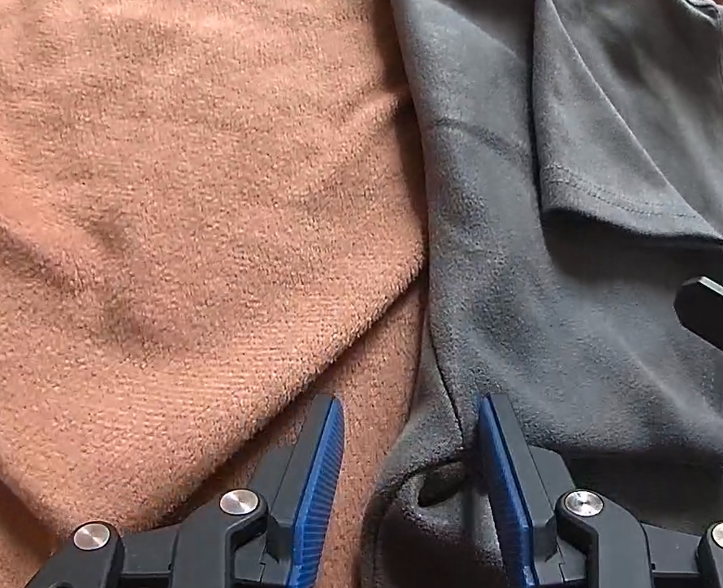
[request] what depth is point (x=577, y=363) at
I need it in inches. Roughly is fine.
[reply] 5 in
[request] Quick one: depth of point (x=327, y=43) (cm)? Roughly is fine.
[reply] 17 cm
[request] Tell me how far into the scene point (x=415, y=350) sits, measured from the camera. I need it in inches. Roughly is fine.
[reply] 6 in
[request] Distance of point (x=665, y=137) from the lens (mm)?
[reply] 203 mm
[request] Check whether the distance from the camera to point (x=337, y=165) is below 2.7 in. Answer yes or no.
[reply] no
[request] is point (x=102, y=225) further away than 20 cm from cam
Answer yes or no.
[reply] no
